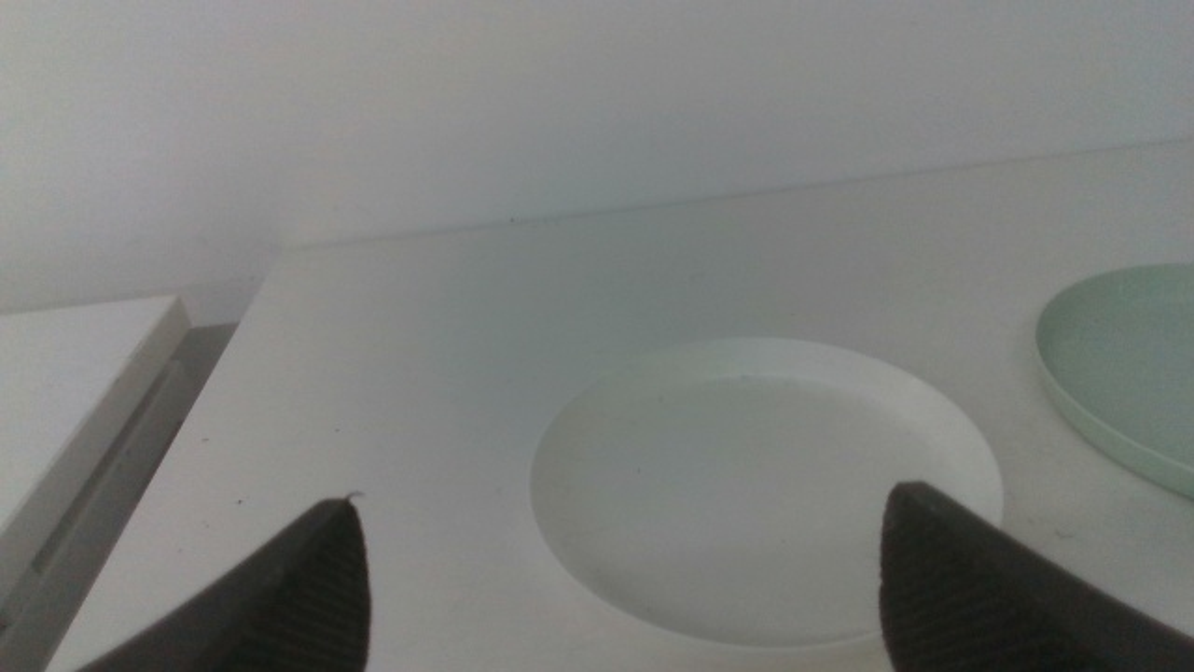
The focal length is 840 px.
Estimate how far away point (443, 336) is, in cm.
48.4
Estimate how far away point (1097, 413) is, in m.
0.368
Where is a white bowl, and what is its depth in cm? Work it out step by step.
Position in the image: (765, 488)
Endpoints: (530, 493), (1002, 493)
Size in the image = 1002 − 530 = 472 px
Actual size ≈ 17.8 cm
Depth = focal length × actual size / size in the image = 840 × 17.8 / 472 = 31.7 cm
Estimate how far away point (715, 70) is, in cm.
57.0
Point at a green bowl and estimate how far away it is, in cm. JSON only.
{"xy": [1129, 364], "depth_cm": 39.4}
